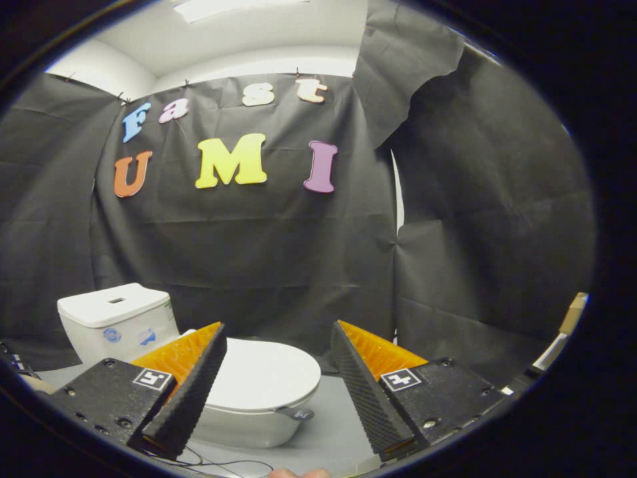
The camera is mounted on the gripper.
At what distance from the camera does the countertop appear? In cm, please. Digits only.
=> Not in view.
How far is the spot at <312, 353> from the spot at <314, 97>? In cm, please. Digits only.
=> 173.1
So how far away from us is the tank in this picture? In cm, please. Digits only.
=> 28.9
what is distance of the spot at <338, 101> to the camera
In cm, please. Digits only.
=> 100.6
